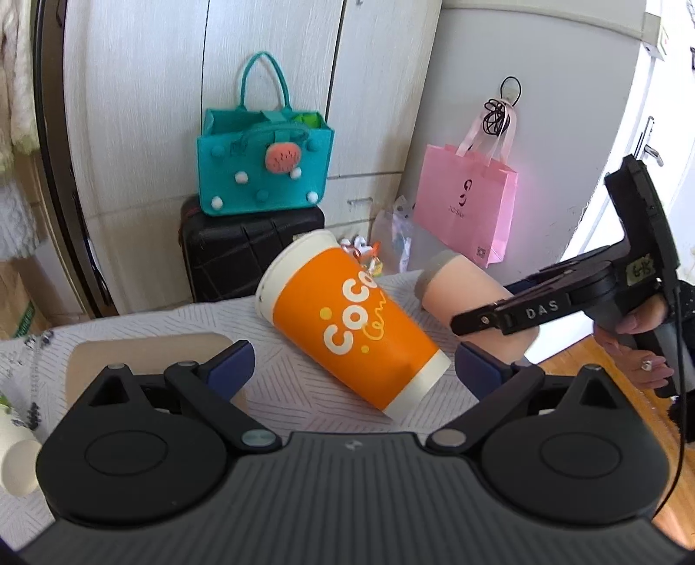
Q1. In terms of distance to the camera, which is greater: the tan cup seen at (148,361) or the pink cup seen at (465,300)?
1. the tan cup
2. the pink cup
A1. 2. the pink cup

Q2. Which is farther from the spot the photo was taken from, the pink bag seen at (467,204) or pixel (395,136)?
1. pixel (395,136)
2. the pink bag seen at (467,204)
A2. 1. pixel (395,136)

Q3. Give me the depth of pixel (313,139).
1. 35.3 centimeters
2. 64.9 centimeters
3. 119.1 centimeters
4. 19.2 centimeters
A3. 2. 64.9 centimeters

Q4. distance the pink cup seen at (465,300) and pixel (229,343)
1. 18.4 centimeters
2. 8.7 centimeters
3. 4.1 centimeters
A4. 1. 18.4 centimeters

Q5. What is the distance between the camera and pixel (151,117)?
1. 59.6 centimeters
2. 112.0 centimeters
3. 31.7 centimeters
4. 210.3 centimeters
A5. 1. 59.6 centimeters

Q6. How far does the camera sit from pixel (318,320)?
1. 2.2 centimeters
2. 21.2 centimeters
3. 9.9 centimeters
4. 4.6 centimeters
A6. 2. 21.2 centimeters

